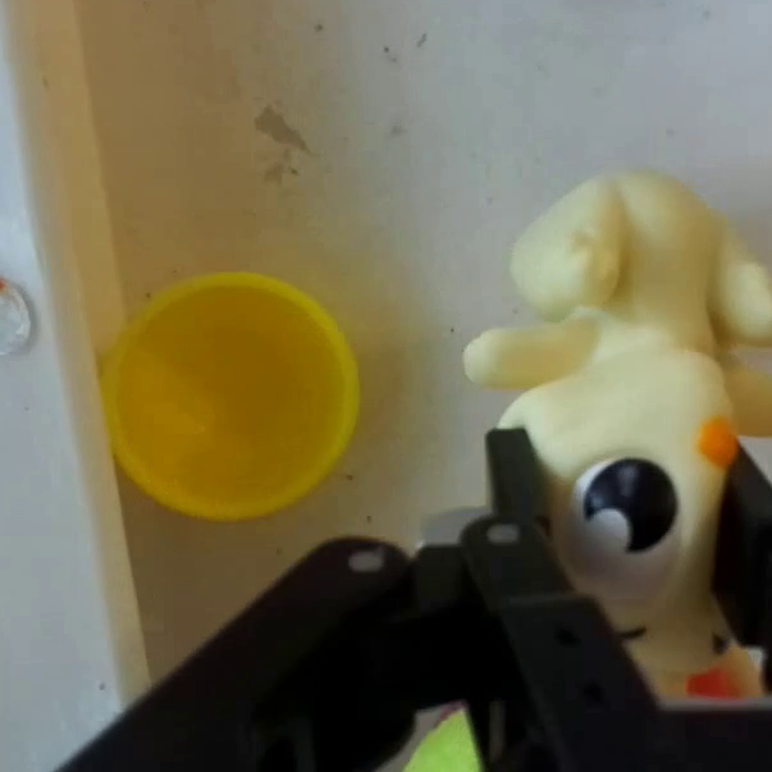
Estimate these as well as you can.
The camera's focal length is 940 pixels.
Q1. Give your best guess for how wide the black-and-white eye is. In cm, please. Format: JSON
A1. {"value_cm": 1.7}

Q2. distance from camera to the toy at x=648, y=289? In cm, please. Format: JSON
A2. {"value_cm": 16.3}

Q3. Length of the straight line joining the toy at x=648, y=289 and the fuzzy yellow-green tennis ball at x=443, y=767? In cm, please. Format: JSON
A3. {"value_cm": 11.1}

